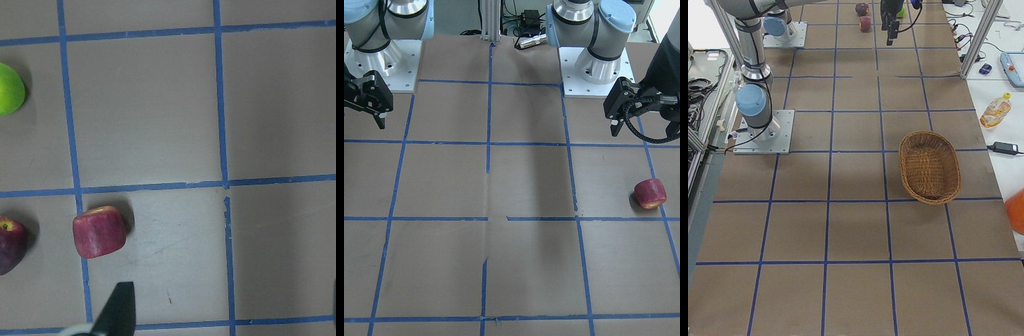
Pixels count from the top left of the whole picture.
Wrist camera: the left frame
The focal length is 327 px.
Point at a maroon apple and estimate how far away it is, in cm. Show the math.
Pixel: (2, 244)
Edge pixels: (6, 216), (6, 272)
Span in pixels = 272 - 216 = 56 px
Real span ~ 8.5 cm
Depth = focal length * real span / span in pixels = 327 * 8.5 / 56 = 49.6 cm
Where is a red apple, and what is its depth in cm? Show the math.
Pixel: (100, 231)
Edge pixels: (74, 238), (125, 224)
Span in pixels = sqrt((125 - 74)**2 + (238 - 224)**2) = 53 px
Real span ~ 7.5 cm
Depth = focal length * real span / span in pixels = 327 * 7.5 / 53 = 46.3 cm
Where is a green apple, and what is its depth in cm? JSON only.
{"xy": [1, 87], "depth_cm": 45.8}
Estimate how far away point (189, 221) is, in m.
0.531
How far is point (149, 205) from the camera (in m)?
0.529
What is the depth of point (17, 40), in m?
0.500
